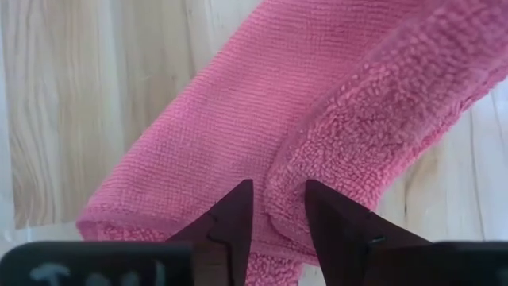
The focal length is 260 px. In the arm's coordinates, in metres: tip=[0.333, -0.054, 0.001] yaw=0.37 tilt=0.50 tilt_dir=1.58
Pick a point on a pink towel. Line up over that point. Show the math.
Pink towel: pixel (277, 171)
Where the gripper would land: (279, 188)
Error right in the picture ≈ -0.002 m
Error up in the picture ≈ 0.007 m
Picture right, in the arm's axes = (cos(yaw), sin(yaw)) = (cos(0.37), sin(0.37)) = (0.932, 0.362)
Picture up, in the arm's axes = (-sin(yaw), cos(yaw)) = (-0.362, 0.932)
Move = error right · picture right + error up · picture up = -0.002 · (0.932, 0.362) + 0.007 · (-0.362, 0.932) = (-0.004, 0.006) m
New position = tip + move = (0.333, -0.054) + (-0.004, 0.006) = (0.329, -0.048) m
Distance to move = √((-0.004)² + 0.006²) = 0.007 m
Lined up to begin with (within 0.02 m)? 0.007 < 0.02, so yes
